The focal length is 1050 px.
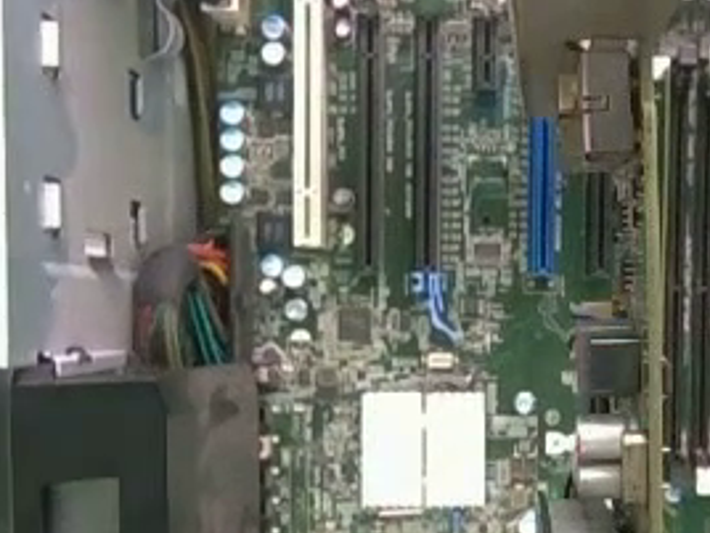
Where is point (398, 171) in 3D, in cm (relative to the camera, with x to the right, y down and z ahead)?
(1.7, -3.3, 38.2)

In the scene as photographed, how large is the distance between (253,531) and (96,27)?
6.40 inches

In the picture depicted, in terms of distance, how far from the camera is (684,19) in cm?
37.1

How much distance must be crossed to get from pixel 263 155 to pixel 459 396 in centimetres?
11.0

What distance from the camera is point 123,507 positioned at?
262 millimetres

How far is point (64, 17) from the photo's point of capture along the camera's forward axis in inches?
11.19

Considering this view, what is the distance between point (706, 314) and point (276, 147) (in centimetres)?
16.5

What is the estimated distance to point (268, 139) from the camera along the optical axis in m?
0.387

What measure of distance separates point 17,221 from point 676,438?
231 millimetres

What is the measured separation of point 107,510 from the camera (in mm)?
260

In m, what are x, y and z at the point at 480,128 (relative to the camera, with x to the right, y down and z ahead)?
(0.046, -0.049, 0.379)

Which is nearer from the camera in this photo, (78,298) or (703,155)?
(78,298)

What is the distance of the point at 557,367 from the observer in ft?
1.219

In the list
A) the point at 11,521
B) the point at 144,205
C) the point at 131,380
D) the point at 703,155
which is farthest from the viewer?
the point at 703,155

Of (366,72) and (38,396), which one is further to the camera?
(366,72)

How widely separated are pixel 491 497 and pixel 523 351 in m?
0.054

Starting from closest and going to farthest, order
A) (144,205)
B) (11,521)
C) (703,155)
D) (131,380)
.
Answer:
(11,521), (131,380), (144,205), (703,155)

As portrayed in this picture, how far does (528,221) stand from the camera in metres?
0.372

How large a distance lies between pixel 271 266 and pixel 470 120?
87mm

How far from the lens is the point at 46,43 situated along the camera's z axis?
27.3 cm

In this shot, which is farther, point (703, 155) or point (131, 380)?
point (703, 155)

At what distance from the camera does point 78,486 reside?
0.257 meters

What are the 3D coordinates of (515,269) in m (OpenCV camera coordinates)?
(0.058, 0.001, 0.375)
